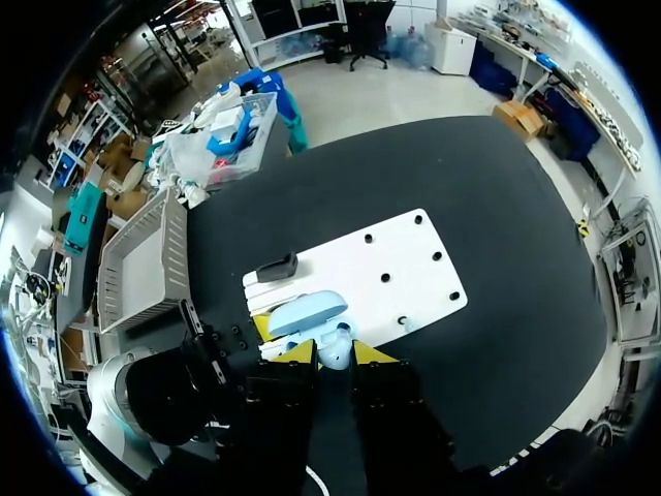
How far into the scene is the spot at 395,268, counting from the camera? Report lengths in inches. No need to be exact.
11 in, roughly.
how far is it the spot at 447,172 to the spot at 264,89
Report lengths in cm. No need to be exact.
Straight line: 109 cm.
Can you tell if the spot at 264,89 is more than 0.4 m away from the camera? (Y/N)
Y
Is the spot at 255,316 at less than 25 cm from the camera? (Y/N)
Y
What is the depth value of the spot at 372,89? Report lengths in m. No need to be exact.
1.58 m or so.
